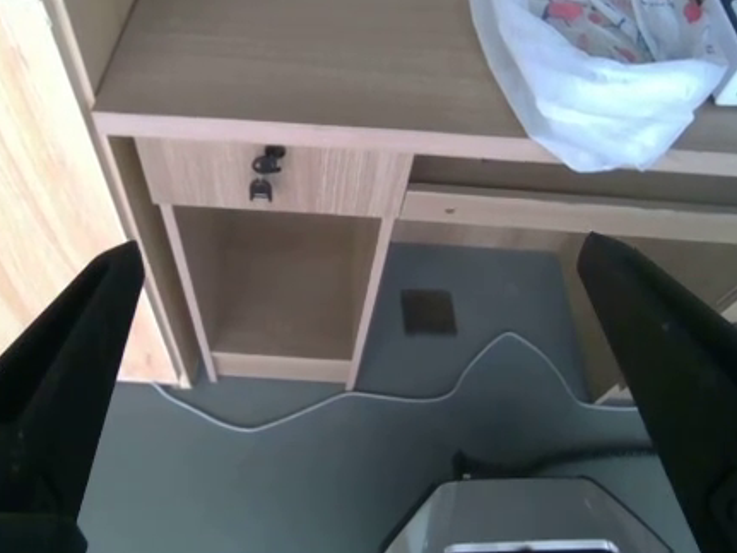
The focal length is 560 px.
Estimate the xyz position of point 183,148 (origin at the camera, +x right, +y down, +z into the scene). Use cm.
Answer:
(-16.3, -11.3, 47.8)

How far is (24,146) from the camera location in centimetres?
45.1

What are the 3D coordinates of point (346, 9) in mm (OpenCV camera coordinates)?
(-23, -267, 558)

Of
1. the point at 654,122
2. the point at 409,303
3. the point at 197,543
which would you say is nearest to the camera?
the point at 654,122

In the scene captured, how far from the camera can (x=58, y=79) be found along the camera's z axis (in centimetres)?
40.2

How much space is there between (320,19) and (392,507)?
681 mm

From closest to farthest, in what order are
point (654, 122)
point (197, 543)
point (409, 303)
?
point (654, 122) < point (197, 543) < point (409, 303)

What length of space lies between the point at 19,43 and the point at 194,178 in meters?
0.178

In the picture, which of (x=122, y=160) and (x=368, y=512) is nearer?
(x=122, y=160)

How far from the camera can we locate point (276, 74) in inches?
19.16

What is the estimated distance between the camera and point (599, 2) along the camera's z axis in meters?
0.581

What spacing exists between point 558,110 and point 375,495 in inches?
24.87

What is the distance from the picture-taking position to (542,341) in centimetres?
104.4

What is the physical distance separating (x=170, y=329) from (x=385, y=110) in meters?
0.438

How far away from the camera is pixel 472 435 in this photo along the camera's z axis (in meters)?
0.930

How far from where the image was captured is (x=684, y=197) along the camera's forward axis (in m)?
0.585

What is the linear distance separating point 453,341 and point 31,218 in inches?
28.22

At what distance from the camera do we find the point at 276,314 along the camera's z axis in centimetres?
89.2

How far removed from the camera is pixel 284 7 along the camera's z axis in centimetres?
54.8

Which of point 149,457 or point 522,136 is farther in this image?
point 149,457

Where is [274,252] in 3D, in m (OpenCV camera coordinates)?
(-0.165, -0.041, 0.960)

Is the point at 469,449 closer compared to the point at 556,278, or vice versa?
the point at 469,449

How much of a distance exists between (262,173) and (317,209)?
0.277ft
